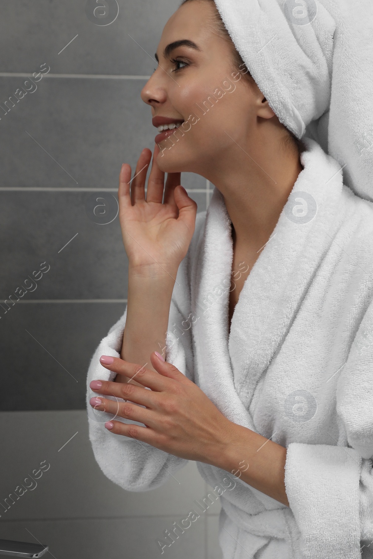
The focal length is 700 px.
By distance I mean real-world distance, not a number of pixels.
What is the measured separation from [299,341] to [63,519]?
3.09ft

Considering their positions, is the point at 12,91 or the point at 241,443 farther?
the point at 12,91

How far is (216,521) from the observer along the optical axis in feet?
5.34

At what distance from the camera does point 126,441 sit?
3.33 feet

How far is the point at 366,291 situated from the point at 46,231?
91 centimetres

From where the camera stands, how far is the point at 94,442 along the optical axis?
1.05 meters

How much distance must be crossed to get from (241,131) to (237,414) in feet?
1.31

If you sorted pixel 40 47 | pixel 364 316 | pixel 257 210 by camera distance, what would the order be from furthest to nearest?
pixel 40 47
pixel 257 210
pixel 364 316

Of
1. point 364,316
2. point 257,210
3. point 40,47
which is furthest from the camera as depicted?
point 40,47

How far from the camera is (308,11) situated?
0.95 m

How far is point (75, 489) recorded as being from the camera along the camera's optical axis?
5.28ft

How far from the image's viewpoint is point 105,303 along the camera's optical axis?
161 centimetres

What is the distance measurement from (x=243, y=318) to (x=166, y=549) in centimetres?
89

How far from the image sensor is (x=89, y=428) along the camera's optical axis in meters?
1.24

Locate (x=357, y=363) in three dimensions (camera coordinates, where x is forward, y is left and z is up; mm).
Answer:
(827, -204, -100)

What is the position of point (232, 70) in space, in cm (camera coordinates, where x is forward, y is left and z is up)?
(100, -6, 29)

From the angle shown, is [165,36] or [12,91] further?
[12,91]

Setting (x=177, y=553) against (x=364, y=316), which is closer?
(x=364, y=316)

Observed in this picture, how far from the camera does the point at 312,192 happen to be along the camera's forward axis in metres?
0.94

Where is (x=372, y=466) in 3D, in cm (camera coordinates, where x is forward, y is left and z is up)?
(86, -23, -23)

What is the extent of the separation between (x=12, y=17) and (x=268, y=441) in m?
1.12

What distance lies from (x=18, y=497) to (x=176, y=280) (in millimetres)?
796

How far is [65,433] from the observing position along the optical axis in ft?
5.29
